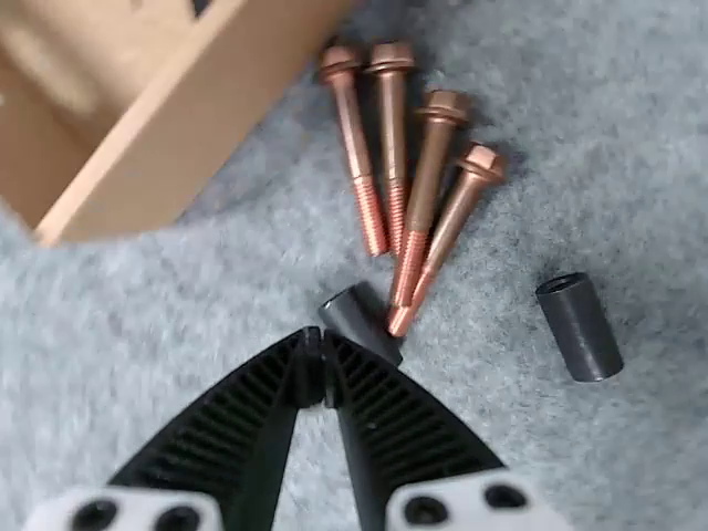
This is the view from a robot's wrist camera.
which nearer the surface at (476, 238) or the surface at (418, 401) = The surface at (418, 401)
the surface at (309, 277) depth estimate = 0.19 meters
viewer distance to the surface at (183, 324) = 0.20 meters
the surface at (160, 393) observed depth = 0.20 meters
